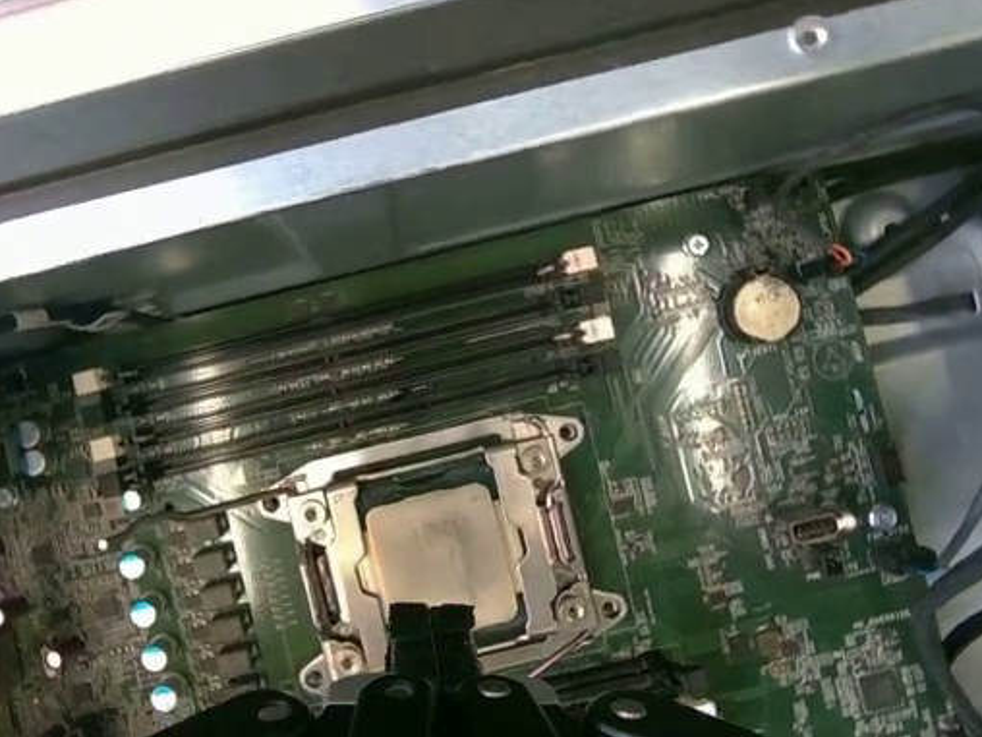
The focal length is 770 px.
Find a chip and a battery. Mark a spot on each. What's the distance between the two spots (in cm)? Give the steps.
Chip: pixel (435, 548), depth ≈ 22.8 cm
Battery: pixel (760, 306), depth ≈ 22.9 cm
Offset in the image plane ≈ 12.1 cm
Depth offset = 22.9 - 22.8 = 0.1 cm
Total distance = √(offset in the image plane² + depth offset²) = √(12.1² + 0.1²) = 12.1 cm
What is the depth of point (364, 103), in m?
0.090
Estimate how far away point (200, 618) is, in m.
0.237
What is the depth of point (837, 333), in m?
0.234
